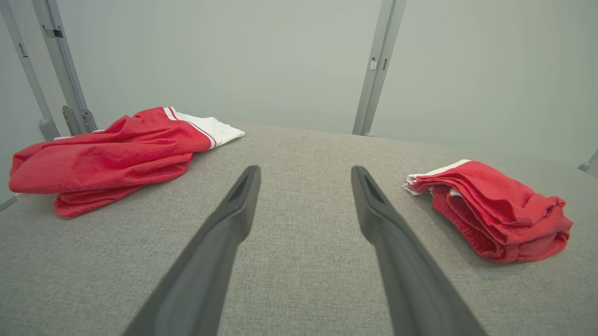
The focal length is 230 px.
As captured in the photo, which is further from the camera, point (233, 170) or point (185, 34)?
point (185, 34)

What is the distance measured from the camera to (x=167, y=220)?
24.8 cm

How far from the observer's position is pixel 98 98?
0.789m

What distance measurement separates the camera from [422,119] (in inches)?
32.54

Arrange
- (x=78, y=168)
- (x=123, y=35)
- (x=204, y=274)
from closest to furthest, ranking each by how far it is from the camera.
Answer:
(x=204, y=274), (x=78, y=168), (x=123, y=35)

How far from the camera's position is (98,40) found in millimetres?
698

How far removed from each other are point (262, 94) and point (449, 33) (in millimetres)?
618

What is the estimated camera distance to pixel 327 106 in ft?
2.623

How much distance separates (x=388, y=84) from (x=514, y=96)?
17.90 inches

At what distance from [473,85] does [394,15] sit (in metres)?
0.369

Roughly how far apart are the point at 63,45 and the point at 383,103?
1077 mm

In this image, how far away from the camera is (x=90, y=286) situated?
188 millimetres

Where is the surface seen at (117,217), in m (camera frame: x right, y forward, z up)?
(-0.201, 0.247, -0.063)

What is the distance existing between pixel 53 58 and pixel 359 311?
1086 mm

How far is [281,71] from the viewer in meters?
0.744

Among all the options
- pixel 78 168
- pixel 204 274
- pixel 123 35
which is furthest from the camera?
pixel 123 35

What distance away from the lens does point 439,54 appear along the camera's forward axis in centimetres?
71.9

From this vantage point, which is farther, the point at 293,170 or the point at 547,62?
the point at 547,62

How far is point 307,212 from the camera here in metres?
0.275

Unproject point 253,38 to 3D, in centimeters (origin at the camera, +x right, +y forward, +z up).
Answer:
(-14.0, 69.7, 37.8)

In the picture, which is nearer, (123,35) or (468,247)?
(468,247)

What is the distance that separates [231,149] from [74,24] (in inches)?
30.39

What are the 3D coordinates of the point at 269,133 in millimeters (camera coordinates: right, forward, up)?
(-61, 464, 56)
